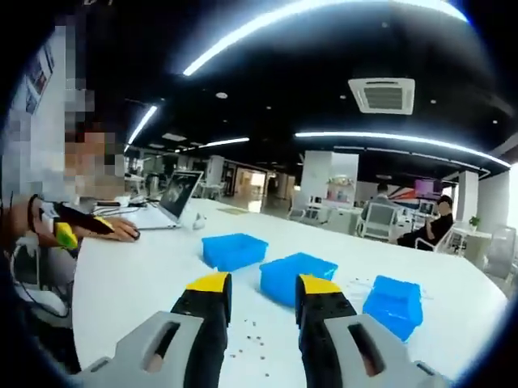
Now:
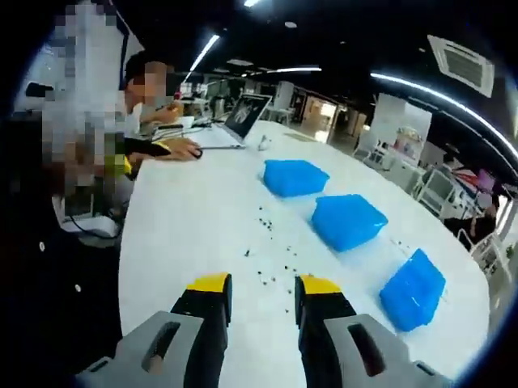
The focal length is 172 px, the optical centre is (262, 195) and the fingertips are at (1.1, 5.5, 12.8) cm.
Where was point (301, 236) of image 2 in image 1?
[255, 305]
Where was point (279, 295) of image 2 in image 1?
[250, 361]
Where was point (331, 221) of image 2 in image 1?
[280, 283]
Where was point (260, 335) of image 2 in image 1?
out of view
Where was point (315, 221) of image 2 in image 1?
[264, 288]
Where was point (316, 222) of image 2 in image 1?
[266, 288]
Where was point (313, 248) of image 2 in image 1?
[270, 314]
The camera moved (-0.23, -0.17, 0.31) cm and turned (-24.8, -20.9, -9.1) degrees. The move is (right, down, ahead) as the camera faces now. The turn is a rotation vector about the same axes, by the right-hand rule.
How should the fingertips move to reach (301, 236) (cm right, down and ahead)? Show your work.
Same point in image 1: (255, 305)
Lens distortion: too large to triangulate
Estimated depth ≈ 31.6 cm
Right of the camera ≈ 7.5 cm
Down from the camera ≈ 7.9 cm
Offset = (right, down, depth) - fingertips = (7.5, 7.9, 31.6) - (1.1, 5.5, 12.8) = (6.4, 2.4, 18.8) cm
If I closed now, would that point be between the fingertips? no
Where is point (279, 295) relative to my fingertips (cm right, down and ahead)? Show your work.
Same point in image 1: (250, 361)
Lens distortion: too large to triangulate
Estimated depth ≈ 20.6 cm
Right of the camera ≈ 2.4 cm
Down from the camera ≈ 13.8 cm
Offset = (right, down, depth) - fingertips = (2.4, 13.8, 20.6) - (1.1, 5.5, 12.8) = (1.3, 8.3, 7.8) cm
If I closed now, would that point be between the fingertips? no
